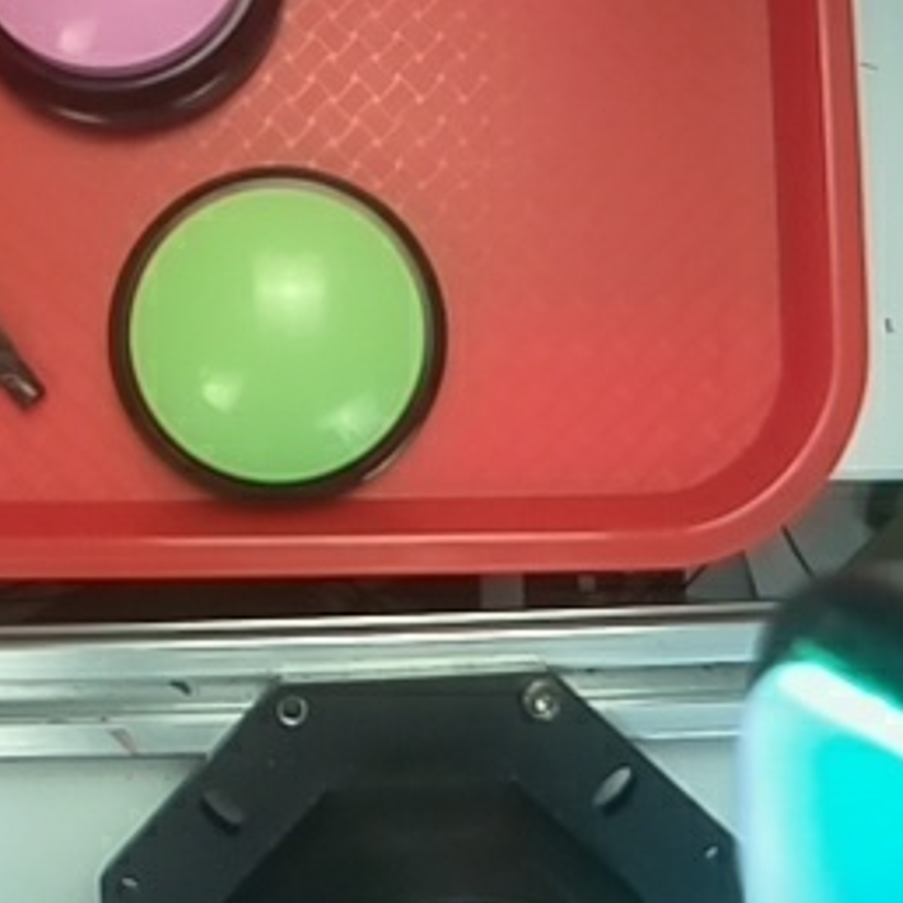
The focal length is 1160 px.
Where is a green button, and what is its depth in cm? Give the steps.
Position in the image: (274, 334)
Edges: (113, 334), (439, 334)
Apparent size = 439 − 113 = 326 px
True size ≈ 7.8 cm
Distance = focal length × true size / apparent size = 1160 × 7.8 / 326 = 27.8 cm
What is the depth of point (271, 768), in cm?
27.1
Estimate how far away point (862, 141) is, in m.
0.31
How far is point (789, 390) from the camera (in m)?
0.31
